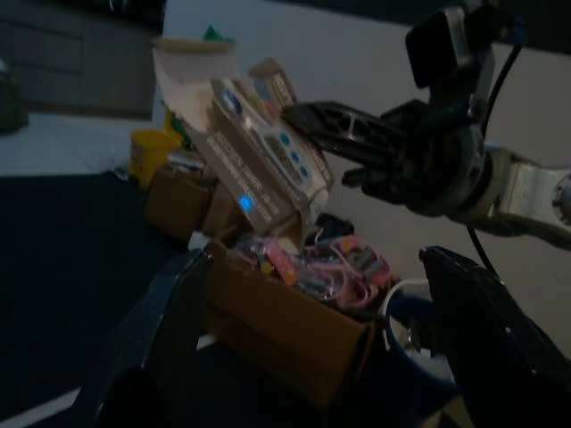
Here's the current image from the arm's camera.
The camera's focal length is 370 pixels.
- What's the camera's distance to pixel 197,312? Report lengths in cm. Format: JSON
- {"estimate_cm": 9.7}
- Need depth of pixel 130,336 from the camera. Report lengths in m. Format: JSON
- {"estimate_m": 0.072}
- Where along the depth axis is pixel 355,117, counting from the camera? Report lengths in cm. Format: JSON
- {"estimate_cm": 21.4}
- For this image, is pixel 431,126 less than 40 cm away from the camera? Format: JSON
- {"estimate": true}
